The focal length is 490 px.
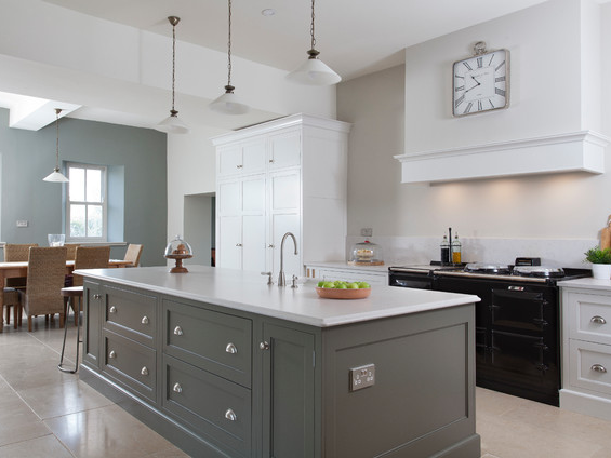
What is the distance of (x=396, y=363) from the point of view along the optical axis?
7.04 feet

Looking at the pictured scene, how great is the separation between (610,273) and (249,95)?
3572 mm

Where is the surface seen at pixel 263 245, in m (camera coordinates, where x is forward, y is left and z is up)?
(5.62, 0.49, -0.19)

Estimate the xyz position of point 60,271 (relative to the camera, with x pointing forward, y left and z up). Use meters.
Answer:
(5.70, 2.89, -0.50)

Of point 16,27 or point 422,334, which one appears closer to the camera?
point 422,334

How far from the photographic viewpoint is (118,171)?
340 inches

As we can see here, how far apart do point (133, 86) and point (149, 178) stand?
4.67 m

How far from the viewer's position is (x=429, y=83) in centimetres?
447

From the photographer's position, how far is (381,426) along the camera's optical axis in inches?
81.3

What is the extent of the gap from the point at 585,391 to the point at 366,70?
367 cm

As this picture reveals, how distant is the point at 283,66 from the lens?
17.1 ft

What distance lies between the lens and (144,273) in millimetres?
3672

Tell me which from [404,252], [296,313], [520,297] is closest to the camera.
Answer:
[296,313]

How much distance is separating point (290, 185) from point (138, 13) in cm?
220

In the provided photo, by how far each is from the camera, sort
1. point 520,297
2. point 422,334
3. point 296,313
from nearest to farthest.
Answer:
point 296,313, point 422,334, point 520,297

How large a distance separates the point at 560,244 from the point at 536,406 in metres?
1.31

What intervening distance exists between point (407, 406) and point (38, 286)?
4.87 metres

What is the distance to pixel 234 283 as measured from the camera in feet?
9.81

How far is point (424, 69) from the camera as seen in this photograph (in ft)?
14.8

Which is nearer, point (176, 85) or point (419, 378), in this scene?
point (419, 378)

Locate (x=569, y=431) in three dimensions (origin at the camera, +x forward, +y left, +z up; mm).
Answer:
(2942, -1566, -1205)

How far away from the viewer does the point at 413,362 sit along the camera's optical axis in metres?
2.22

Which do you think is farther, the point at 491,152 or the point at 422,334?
the point at 491,152
